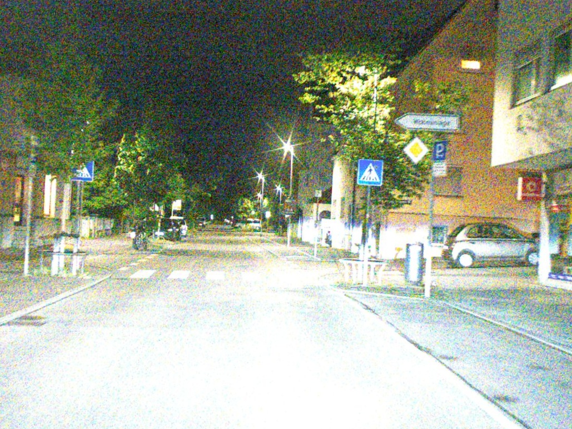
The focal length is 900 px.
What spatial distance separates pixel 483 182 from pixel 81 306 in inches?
1053

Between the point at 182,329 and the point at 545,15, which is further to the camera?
the point at 545,15

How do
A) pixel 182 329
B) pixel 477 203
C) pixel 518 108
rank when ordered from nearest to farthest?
pixel 182 329 → pixel 518 108 → pixel 477 203

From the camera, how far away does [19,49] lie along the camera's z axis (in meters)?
38.9

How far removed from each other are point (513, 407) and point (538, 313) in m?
8.50

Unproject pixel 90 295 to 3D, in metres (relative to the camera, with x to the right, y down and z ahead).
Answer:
(-3.87, 1.54, 17.81)

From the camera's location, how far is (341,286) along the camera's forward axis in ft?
70.0

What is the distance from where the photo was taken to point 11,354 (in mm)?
10025

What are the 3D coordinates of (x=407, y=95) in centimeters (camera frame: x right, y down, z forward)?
(530, -496, 3912)

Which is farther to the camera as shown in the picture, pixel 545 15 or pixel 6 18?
pixel 6 18

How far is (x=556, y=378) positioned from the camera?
30.4 feet

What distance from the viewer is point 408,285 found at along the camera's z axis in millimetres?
22707

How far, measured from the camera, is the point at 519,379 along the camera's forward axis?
900 cm

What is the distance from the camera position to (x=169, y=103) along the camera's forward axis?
46501 millimetres

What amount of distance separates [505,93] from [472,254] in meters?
8.45

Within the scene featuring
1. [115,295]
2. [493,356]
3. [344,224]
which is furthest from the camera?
[344,224]

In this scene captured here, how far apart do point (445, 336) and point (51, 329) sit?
543 centimetres

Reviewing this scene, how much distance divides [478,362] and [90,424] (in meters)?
4.99

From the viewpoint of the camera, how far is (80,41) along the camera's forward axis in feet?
74.8

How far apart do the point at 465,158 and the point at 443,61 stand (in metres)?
4.15

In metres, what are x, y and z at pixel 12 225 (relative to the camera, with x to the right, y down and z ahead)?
(-11.48, 0.46, 37.95)

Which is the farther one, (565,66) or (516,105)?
(516,105)

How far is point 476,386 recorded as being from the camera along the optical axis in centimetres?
868
